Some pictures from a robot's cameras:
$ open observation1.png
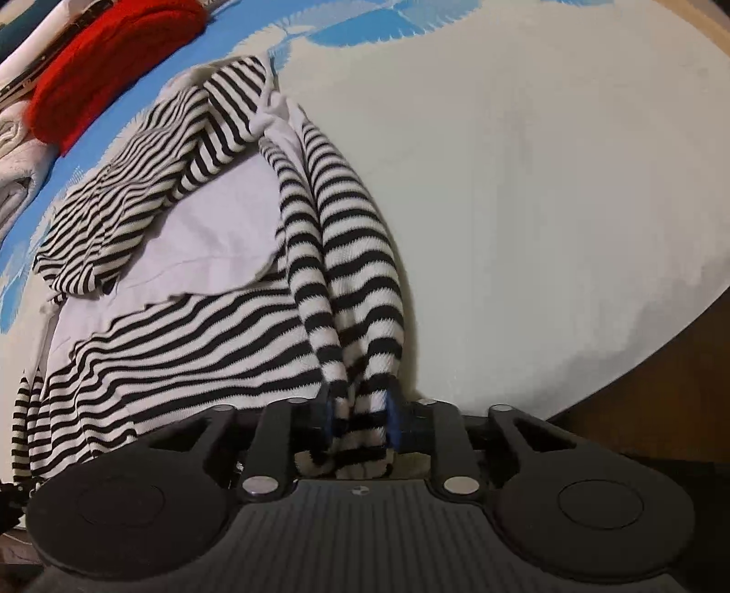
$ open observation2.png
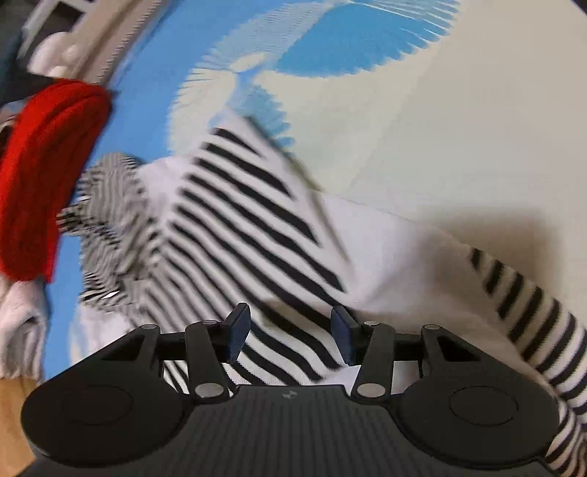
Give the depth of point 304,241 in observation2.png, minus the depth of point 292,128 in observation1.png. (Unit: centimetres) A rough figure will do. -7 cm.
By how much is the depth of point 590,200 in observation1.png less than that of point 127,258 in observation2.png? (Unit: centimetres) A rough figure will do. 13 cm.
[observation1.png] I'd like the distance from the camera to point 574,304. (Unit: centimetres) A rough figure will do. About 16 cm.
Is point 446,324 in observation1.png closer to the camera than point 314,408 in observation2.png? No.
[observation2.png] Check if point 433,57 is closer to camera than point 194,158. Yes.
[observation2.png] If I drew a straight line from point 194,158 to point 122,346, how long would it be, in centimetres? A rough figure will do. About 25 cm.
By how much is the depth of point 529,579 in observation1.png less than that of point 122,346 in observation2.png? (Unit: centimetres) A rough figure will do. 4 cm.
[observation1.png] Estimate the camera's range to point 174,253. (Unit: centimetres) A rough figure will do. About 26 cm.
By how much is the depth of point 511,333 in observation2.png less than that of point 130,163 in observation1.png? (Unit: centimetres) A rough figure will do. 18 cm.
